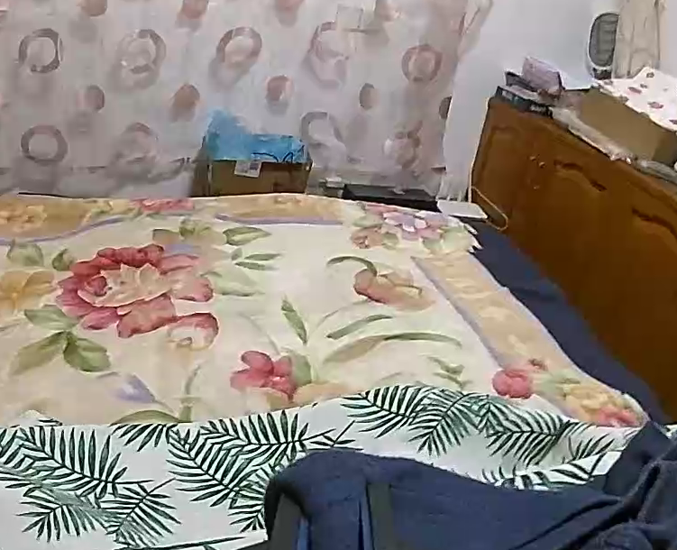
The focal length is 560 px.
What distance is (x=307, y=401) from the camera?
663 mm

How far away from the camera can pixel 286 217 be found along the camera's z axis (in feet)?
3.807

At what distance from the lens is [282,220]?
1.148 m

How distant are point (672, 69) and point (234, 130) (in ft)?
4.967

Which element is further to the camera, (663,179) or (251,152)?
(251,152)

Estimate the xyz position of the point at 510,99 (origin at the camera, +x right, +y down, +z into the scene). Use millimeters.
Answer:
(620, -659, 1891)

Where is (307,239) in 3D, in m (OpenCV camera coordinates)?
(-0.060, -0.071, 1.086)

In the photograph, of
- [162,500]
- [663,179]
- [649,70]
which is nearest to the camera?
[162,500]

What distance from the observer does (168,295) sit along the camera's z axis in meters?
0.822

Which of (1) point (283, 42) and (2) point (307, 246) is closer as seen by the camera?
(2) point (307, 246)

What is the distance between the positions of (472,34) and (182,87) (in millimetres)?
1003

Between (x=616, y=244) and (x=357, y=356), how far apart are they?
104.4cm

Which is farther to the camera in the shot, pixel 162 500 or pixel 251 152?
pixel 251 152

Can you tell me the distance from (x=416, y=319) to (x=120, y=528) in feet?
1.980

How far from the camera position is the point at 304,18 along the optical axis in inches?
65.00

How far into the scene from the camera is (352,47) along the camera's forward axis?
1.734 metres

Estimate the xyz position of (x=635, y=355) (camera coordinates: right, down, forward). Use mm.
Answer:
(827, 197, 1371)

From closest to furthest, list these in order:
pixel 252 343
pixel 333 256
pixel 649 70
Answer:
pixel 252 343, pixel 333 256, pixel 649 70

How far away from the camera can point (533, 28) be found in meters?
1.840

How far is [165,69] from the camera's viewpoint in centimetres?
160.5

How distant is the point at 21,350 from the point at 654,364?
1.444m

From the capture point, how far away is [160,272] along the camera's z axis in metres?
0.876

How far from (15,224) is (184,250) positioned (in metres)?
0.352
